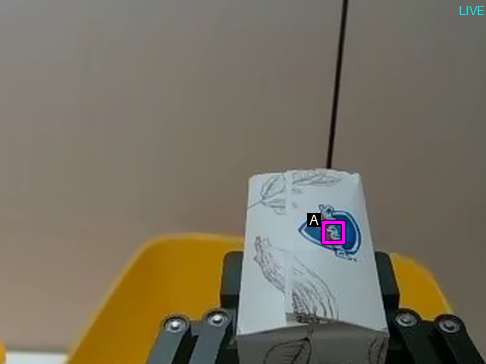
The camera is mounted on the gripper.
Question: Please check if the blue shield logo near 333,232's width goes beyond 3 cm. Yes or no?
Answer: No

